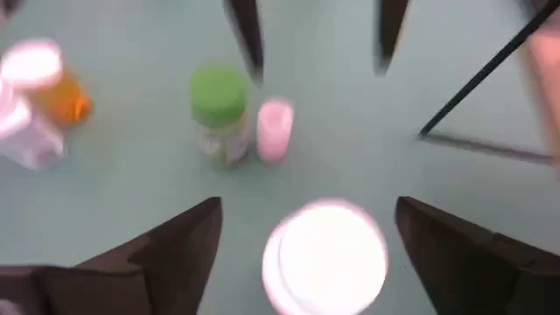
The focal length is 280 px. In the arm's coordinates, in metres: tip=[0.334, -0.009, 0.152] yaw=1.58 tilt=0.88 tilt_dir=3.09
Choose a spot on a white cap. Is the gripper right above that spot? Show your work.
White cap: pixel (325, 261)
Going straight down, the gripper lands at: (297, 231)
Gap right in the picture ≈ 0.013 m
Gap up in the picture ≈ -0.014 m
Picture right, in the arm's axes = (cos(yaw), sin(yaw)) = (cos(1.58), sin(1.58)) = (-0.009, 1.000)
Picture up, in the arm's axes = (-sin(yaw), cos(yaw)) = (-1.000, -0.009)
Move = gap right × picture right + gap up × picture up = 0.013 × (-0.009, 1.000) + (-0.014) × (-1.000, -0.009) = (0.014, 0.013) m
Goal = tip + move = (0.334, -0.009) + (0.014, 0.013) = (0.348, 0.004) m
Length of the move = √(0.014² + 0.013²) = 0.019 m
Lined up (within 0.02 m)? 0.019 < 0.02, so yes
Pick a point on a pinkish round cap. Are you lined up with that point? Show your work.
Pinkish round cap: pixel (275, 119)
Going straight down, the gripper lands at: (297, 231)
Gap right in the picture ≈ -0.009 m
Gap up in the picture ≈ 0.118 m
Picture right, in the arm's axes = (cos(yaw), sin(yaw)) = (cos(1.58), sin(1.58)) = (-0.009, 1.000)
Picture up, in the arm's axes = (-sin(yaw), cos(yaw)) = (-1.000, -0.009)
Move = gap right × picture right + gap up × picture up = -0.009 × (-0.009, 1.000) + 0.118 × (-1.000, -0.009) = (-0.118, -0.010) m
Goal = tip + move = (0.334, -0.009) + (-0.118, -0.010) = (0.216, -0.019) m
Length of the move = √((-0.118)² + (-0.010)²) = 0.118 m
Lined up (within 0.02 m)? 0.118 ≥ 0.02, so no
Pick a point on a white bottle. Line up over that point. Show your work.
White bottle: pixel (31, 141)
Going straight down, the gripper lands at: (297, 231)
Gap right in the picture ≈ -0.223 m
Gap up in the picture ≈ 0.098 m
Picture right, in the arm's axes = (cos(yaw), sin(yaw)) = (cos(1.58), sin(1.58)) = (-0.009, 1.000)
Picture up, in the arm's axes = (-sin(yaw), cos(yaw)) = (-1.000, -0.009)
Move = gap right × picture right + gap up × picture up = -0.223 × (-0.009, 1.000) + 0.098 × (-1.000, -0.009) = (-0.096, -0.224) m
Goal = tip + move = (0.334, -0.009) + (-0.096, -0.224) = (0.238, -0.233) m
Length of the move = √((-0.096)² + (-0.224)²) = 0.244 m
Lined up before the move (within 0.02 m)? 0.244 ≥ 0.02, so no
